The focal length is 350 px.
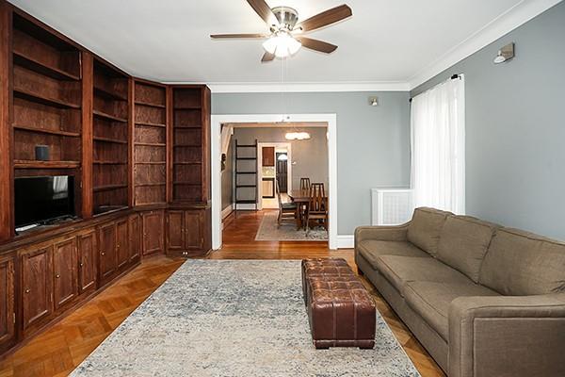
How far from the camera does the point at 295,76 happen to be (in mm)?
5242

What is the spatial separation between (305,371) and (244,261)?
9.66ft

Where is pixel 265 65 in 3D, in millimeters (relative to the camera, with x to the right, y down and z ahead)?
(-233, -1642, 4688)

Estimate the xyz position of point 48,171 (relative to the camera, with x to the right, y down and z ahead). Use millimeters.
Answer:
(-2428, -181, 3641)

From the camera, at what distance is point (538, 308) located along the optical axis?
1.84 meters

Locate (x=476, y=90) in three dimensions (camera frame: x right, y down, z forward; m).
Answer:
(2.09, -1.05, 3.78)

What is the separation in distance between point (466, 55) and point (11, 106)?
14.5 feet

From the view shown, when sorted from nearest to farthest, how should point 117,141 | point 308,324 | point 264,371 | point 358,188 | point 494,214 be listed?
point 264,371 < point 308,324 < point 494,214 < point 117,141 < point 358,188

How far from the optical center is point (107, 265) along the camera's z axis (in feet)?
13.4

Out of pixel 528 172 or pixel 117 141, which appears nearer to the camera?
pixel 528 172

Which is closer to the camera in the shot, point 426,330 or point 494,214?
point 426,330

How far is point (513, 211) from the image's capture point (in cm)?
320

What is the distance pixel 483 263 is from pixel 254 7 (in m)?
2.56

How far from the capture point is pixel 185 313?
3189 mm

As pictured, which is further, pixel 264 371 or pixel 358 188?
pixel 358 188

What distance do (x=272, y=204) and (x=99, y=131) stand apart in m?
8.25

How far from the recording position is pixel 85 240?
142 inches

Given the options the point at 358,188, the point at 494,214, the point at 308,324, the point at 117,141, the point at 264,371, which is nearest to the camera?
the point at 264,371

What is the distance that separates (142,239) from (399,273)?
366 cm

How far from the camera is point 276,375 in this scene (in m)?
2.19

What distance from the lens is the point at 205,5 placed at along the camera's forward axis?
2955mm

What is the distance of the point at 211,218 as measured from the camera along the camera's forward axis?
5.75 meters

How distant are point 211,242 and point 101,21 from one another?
357cm
